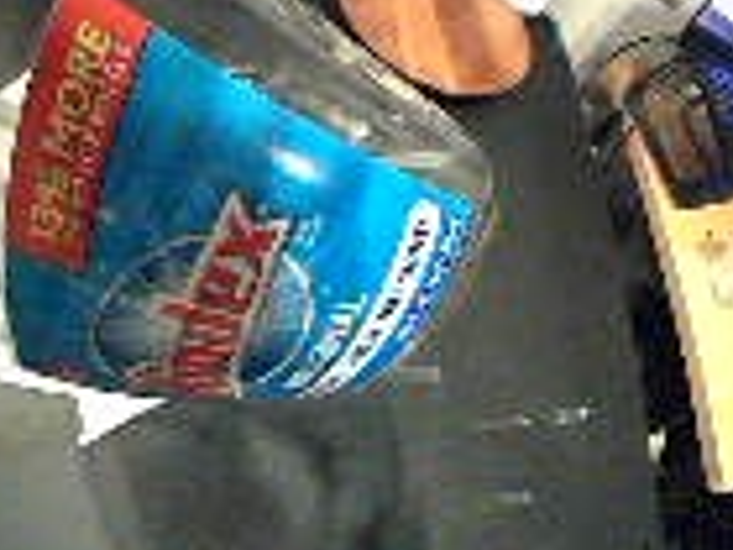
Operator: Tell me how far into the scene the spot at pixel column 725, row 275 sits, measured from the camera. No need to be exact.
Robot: Approximately 0.44m
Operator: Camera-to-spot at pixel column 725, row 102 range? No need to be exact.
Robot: Approximately 0.38m
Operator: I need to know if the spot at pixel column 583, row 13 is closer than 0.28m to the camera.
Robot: Nope
